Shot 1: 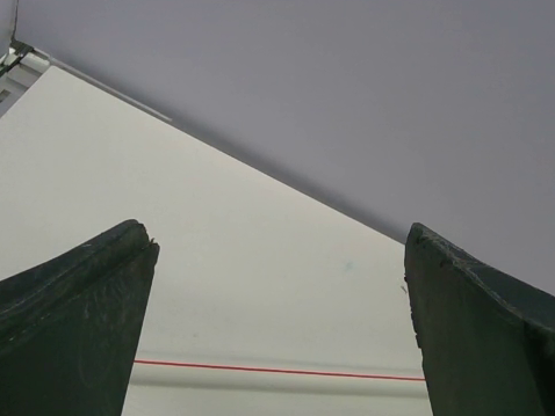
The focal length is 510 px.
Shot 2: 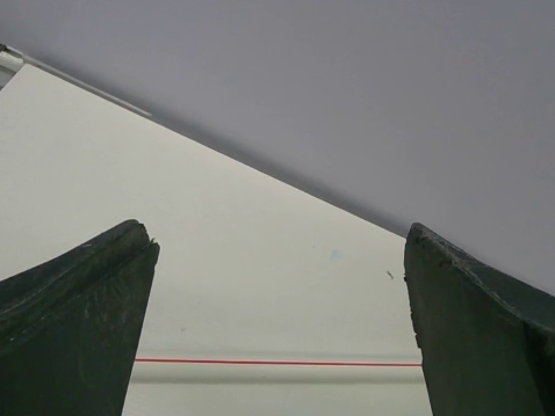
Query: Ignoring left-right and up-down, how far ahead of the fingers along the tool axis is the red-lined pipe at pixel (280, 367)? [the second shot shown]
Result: 9 cm.
